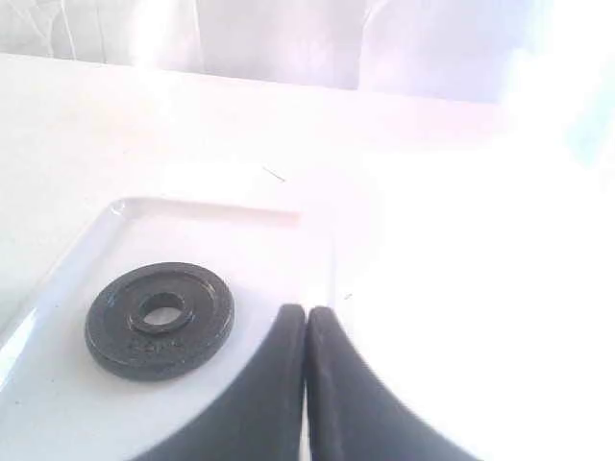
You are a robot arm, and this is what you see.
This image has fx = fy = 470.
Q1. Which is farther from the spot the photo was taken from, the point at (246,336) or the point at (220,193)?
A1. The point at (220,193)

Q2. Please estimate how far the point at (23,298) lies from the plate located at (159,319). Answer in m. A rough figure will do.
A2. Roughly 0.11 m

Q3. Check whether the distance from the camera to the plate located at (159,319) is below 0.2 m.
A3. No

